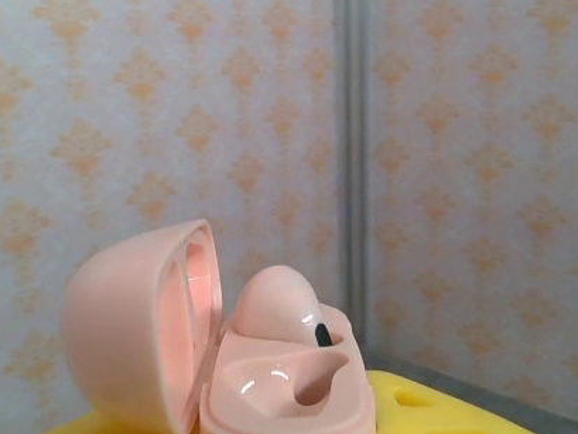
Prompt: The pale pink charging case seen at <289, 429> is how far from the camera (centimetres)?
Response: 5.7

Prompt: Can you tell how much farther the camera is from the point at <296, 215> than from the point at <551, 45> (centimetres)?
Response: 14.4

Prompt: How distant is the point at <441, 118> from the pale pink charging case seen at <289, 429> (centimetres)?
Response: 72.9

